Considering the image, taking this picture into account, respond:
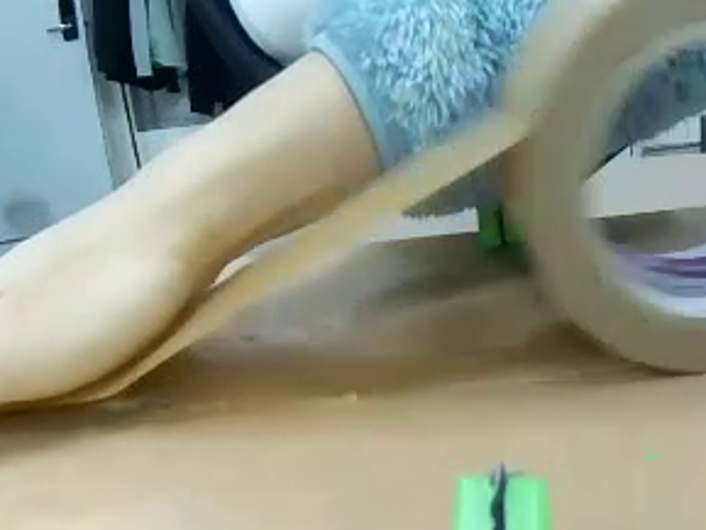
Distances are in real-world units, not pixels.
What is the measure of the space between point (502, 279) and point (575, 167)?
0.103 meters

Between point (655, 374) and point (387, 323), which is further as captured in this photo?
point (387, 323)

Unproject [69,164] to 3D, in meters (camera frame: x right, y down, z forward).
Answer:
(-1.341, -0.471, 3.956)

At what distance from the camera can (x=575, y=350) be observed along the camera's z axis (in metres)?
0.242

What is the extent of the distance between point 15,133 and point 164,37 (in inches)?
33.09

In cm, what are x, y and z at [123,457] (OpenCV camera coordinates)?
(-6.1, 5.0, 22.0)

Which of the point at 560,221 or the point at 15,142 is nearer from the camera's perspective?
the point at 560,221

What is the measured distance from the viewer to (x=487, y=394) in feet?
0.739

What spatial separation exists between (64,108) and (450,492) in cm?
397.2

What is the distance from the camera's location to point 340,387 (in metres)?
0.242

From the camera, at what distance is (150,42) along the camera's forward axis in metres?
3.766

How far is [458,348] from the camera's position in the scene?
253mm

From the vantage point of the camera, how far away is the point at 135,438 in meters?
0.229

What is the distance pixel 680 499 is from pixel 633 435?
28 millimetres

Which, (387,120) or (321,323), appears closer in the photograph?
(387,120)

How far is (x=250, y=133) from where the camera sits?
0.841 feet

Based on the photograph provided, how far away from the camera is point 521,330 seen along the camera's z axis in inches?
10.18
